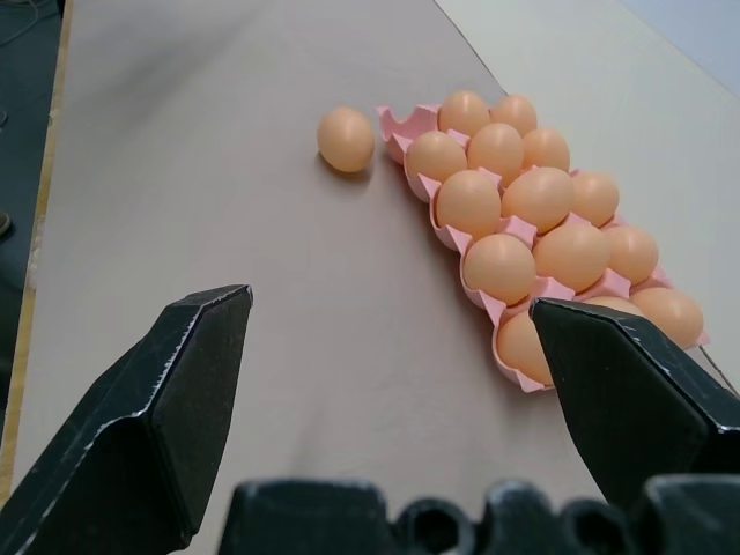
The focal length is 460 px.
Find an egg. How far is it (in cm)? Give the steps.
Location: (500, 263)
Endpoints: (468, 252), (533, 281)
Apparent size = √((533 − 468)² + (281 − 252)²) = 71 px
Real size ≈ 3.8 cm
Depth = focal length × real size / apparent size = 460 × 3.8 / 71 = 24.6 cm
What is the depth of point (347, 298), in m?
0.26
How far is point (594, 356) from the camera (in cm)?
7.9
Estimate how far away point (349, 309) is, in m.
0.25
